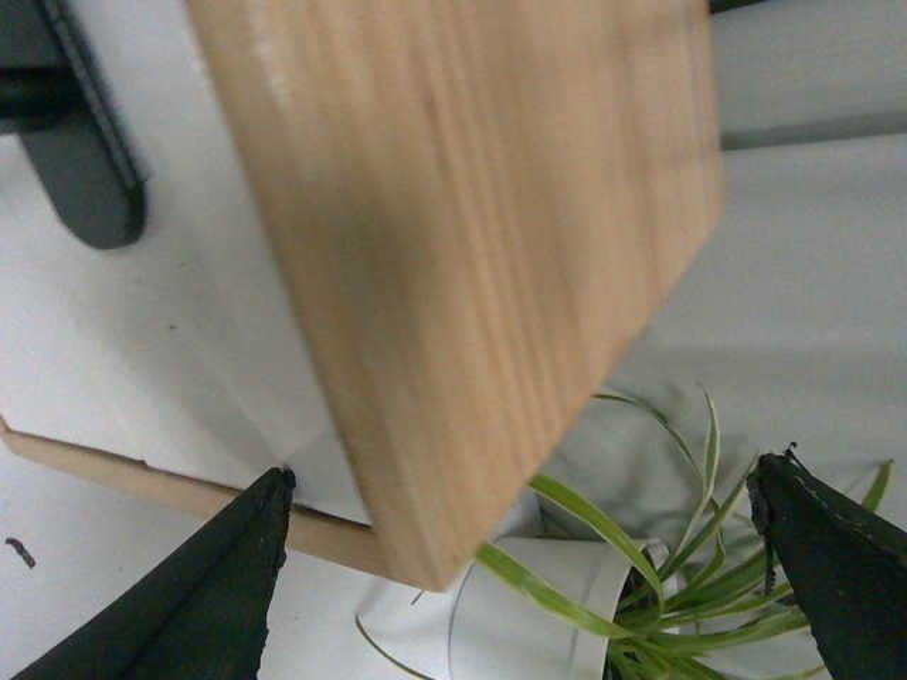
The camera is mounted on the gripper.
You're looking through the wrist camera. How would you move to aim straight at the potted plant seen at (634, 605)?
12 centimetres right; 29 centimetres down

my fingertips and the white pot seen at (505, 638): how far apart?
about 34 centimetres

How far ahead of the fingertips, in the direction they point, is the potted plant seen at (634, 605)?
about 18 centimetres

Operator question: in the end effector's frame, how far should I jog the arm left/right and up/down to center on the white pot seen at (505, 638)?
3 centimetres right; 30 centimetres down

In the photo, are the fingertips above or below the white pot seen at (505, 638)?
above

